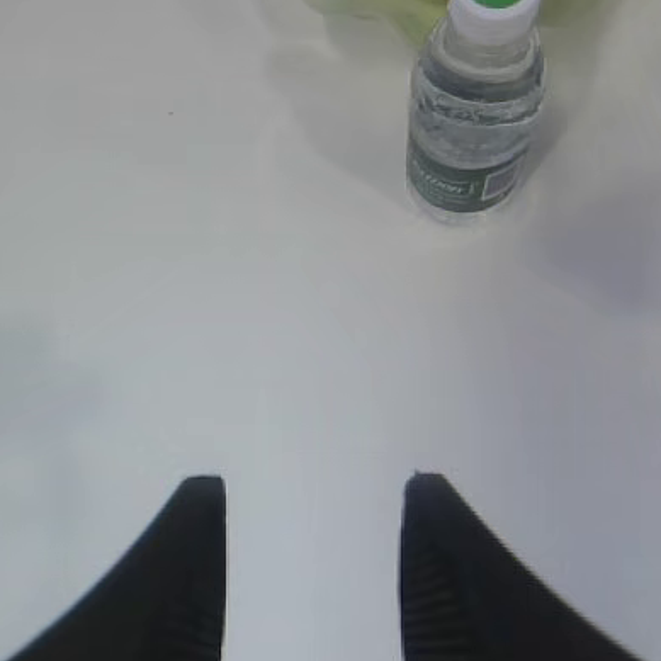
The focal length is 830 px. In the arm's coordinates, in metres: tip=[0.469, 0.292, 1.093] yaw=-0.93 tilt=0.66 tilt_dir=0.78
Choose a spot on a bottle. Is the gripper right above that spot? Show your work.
Bottle: at (478, 75)
Going straight down, the gripper lands at: (367, 554)
Gap right in the image ≈ 0.049 m
Gap up in the image ≈ 0.179 m
Image right, in the arm's axes = (cos(yaw), sin(yaw)) = (cos(-0.93), sin(-0.93)) = (0.598, -0.802)
Image up, in the arm's axes = (-sin(yaw), cos(yaw)) = (0.802, 0.598)
Move = gap right × image right + gap up × image up = 0.049 × (0.598, -0.802) + 0.179 × (0.802, 0.598) = (0.173, 0.068) m
New position = tip + move = (0.469, 0.292) + (0.173, 0.068) = (0.642, 0.360) m
Distance to move = √(0.173² + 0.068²) = 0.186 m
Lined up (within 0.02 m)? 0.186 ≥ 0.02, so no
